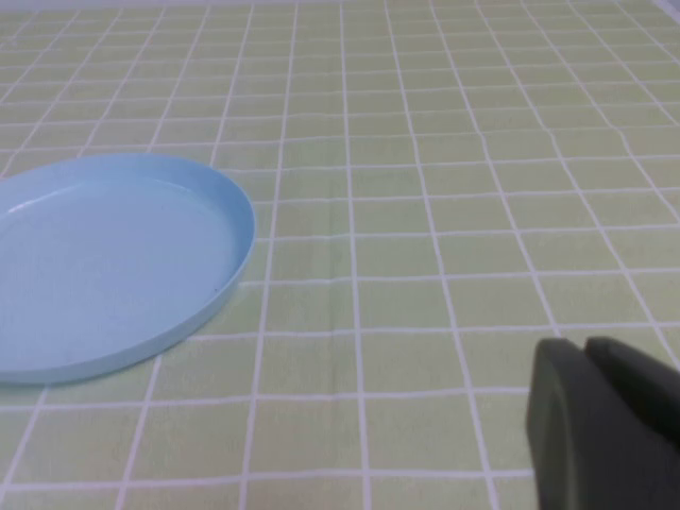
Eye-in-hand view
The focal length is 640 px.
- How far is the blue plate at (160, 320) from me, looking through this camera? Answer in cm. A rough figure will do. Spell it out.
- thirty-two centimetres
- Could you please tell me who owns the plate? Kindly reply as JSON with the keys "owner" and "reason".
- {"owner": null, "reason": "The photo does not show who owns the plate, so I can't tell."}
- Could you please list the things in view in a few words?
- Blue plate, tiled surface, dark gripper fingers
- how far between the point at (515, 265) and the blue plate at (160, 320)
Answer in cm. A rough figure will do. Spell it out.
- nineteen centimetres
- What's the range from the camera to the point at (515, 265)? Answer in cm. A rough figure will do. Spell it out.
- thirty-five centimetres
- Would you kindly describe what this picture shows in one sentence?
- A light blue round plate rests at the left on a pale greenish surface with a grid of white lines, while part of a dark gripper appears at the lower right.
